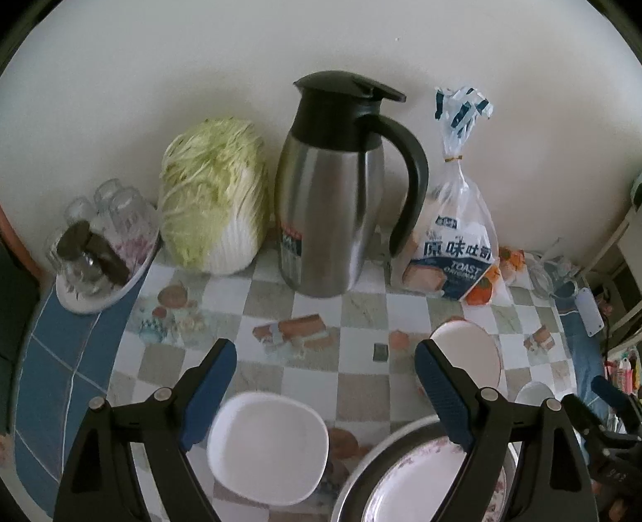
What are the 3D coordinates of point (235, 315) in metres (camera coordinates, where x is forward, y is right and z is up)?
(0.328, -0.116, -0.074)

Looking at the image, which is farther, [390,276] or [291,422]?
[390,276]

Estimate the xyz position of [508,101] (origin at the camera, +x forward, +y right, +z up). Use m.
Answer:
(0.244, 0.277, 0.242)

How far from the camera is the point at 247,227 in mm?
293

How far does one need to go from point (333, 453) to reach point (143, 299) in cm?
34.3

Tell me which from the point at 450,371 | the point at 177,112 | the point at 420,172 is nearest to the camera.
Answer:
the point at 450,371

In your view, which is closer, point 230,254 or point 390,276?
point 230,254

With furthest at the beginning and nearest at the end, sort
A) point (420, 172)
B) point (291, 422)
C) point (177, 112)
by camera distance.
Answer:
point (177, 112) → point (291, 422) → point (420, 172)

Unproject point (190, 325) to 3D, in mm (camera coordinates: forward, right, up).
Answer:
(310, -180, -87)

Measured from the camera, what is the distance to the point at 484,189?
0.371m

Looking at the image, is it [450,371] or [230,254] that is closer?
[450,371]

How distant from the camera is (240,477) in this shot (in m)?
0.167

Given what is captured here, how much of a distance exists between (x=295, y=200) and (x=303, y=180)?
2.5cm

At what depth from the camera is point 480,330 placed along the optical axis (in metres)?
0.270

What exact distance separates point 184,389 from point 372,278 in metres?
0.342

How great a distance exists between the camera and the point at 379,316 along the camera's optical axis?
1.132ft

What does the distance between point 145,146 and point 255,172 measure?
0.281 metres

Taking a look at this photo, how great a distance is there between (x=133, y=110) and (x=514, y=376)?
763 mm

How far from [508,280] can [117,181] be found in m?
0.776

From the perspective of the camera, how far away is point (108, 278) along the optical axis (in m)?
0.307

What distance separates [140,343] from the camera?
28.0 cm

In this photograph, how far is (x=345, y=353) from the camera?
30.8 centimetres

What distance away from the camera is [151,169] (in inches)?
14.97
